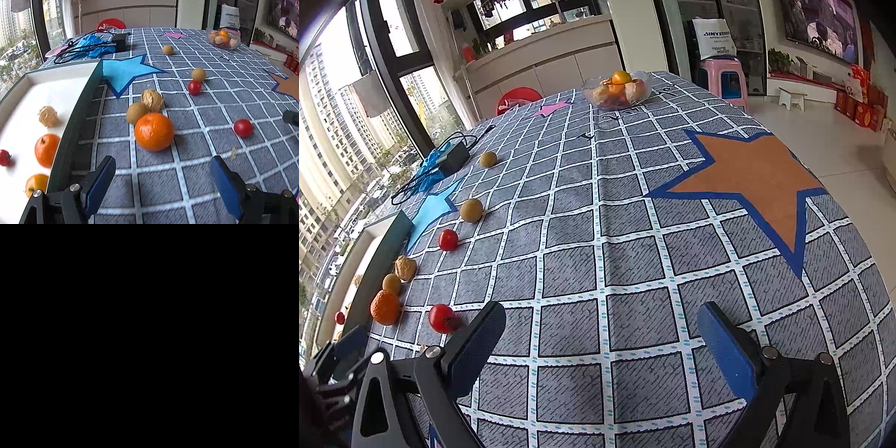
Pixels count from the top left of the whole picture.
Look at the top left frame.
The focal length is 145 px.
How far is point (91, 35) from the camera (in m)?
0.361
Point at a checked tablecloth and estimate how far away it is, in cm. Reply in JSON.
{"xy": [166, 194], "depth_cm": 11.6}
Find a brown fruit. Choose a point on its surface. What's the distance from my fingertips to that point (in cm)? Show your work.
Where the fingertips would meet: at (162, 157), depth ≈ 13.1 cm
Brown fruit: at (136, 112), depth ≈ 15.5 cm
Ahead = object depth − fingertip depth = 15.5 − 13.1 = 2.4 cm
Right of the fingertips ≈ -2.8 cm
Down from the fingertips ≈ -4.2 cm
Total distance = √(ahead² + right² + down²) = √(2.4² + (-2.8)² + (-4.2)²) = 5.6 cm
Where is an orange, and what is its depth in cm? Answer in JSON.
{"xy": [153, 132], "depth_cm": 12.8}
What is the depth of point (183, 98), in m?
0.208
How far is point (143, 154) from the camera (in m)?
0.144
